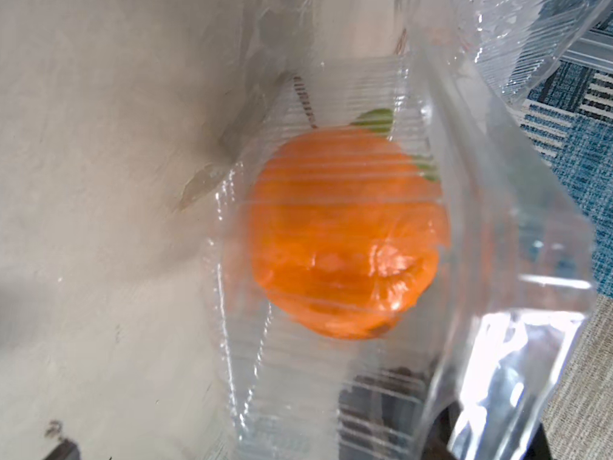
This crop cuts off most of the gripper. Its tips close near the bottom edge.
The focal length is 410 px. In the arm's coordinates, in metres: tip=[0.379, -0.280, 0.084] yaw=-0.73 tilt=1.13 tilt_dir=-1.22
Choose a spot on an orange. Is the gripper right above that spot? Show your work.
Orange: at (366, 280)
Where the gripper would land: (56, 333)
Gap right in the picture ≈ 0.056 m
Gap up in the picture ≈ 0.000 m
Picture right, in the arm's axes = (cos(yaw), sin(yaw)) = (cos(-0.73), sin(-0.73)) = (0.745, -0.667)
Picture up, in the arm's axes = (-sin(yaw), cos(yaw)) = (0.667, 0.745)
Move = gap right × picture right + gap up × picture up = 0.056 × (0.745, -0.667) + 0.000 × (0.667, 0.745) = (0.042, -0.037) m
Target = tip + move = (0.379, -0.280) + (0.042, -0.037) = (0.421, -0.317) m
Length of the move = √(0.042² + (-0.037)²) = 0.056 m
Lined up (within 0.02 m)? 0.056 ≥ 0.02, so no
